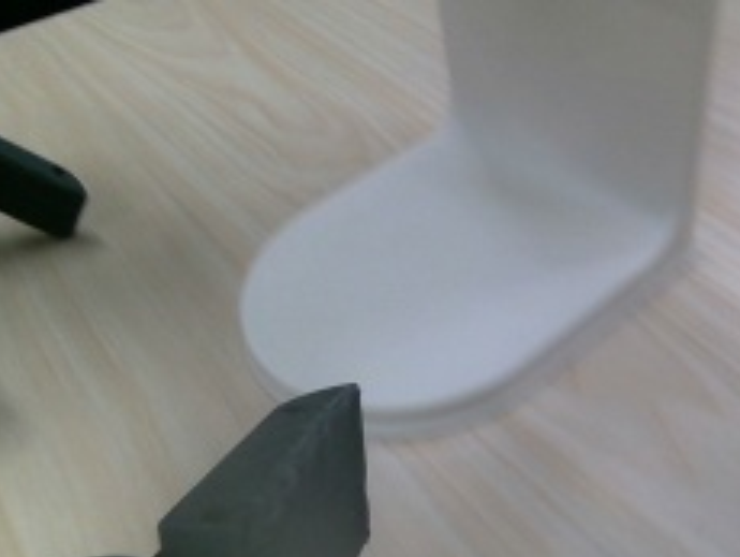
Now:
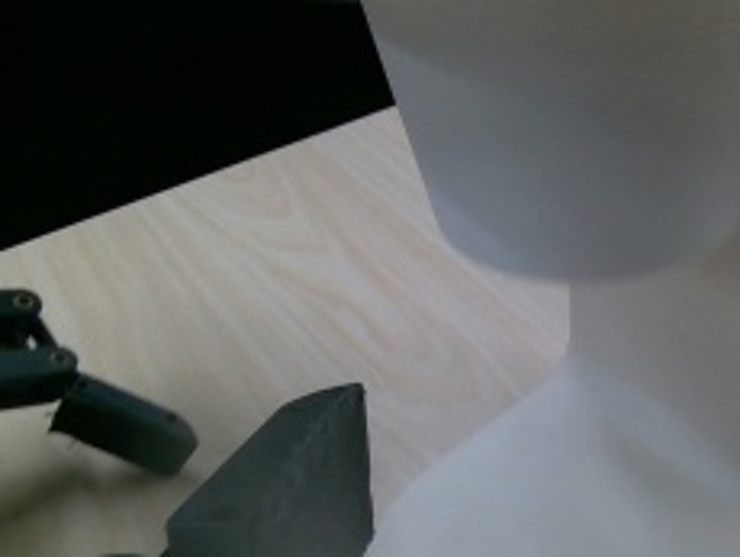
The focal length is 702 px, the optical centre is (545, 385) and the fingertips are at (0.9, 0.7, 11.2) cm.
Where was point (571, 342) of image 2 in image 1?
[450, 94]
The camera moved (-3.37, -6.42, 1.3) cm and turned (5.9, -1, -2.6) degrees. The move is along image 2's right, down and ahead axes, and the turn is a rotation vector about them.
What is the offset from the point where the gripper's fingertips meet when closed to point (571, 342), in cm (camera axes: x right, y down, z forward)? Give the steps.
Same point in image 1: (450, 94)
Lens distortion: small
With the camera's turn undone = (450, 94) rotated by (-5.9, 1, 2.6) degrees = (477, 172)
Shift in y = 172 − 342 = -170 px
Pixels from centre = 172 − 385 = -213 px
Depth = (focal length × move down − pixels from centre × move ahead) ÷ shift = (702 × (-6.42) − (-213) × 1.3) ÷ (-170) = (-4506.84 − (-276.9)) ÷ (-170) = -4229.94 ÷ (-170) = 24.9 cm
Right of the camera = (x − centre x) × depth ÷ focal length = (571 − 545) × 24.9 ÷ 702 = 0.9 cm
Down from the camera = (y − centre y) × depth ÷ focal length = (342 − 385) × 24.9 ÷ 702 = -1.5 cm
From the fingertips = (right, down, depth) − fingertips = (0.9, -1.5, 24.9) − (0.9, 0.7, 11.2) = (0.0, -2.2, 13.7) cm
Would the fingertips close on that exact spot? no
